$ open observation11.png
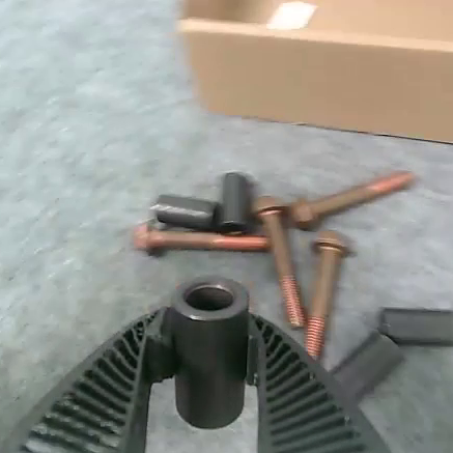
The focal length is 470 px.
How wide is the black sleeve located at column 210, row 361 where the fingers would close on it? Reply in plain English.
Maybe 0.019 m.
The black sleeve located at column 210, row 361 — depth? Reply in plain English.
I'd say 0.118 m.
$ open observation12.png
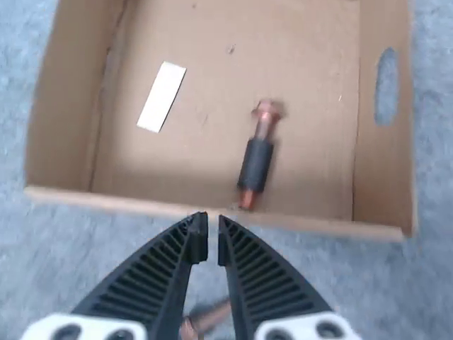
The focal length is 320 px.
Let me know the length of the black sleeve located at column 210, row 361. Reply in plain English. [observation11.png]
Best guess, 0.043 m.
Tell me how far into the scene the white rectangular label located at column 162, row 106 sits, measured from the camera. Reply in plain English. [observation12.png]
About 0.231 m.
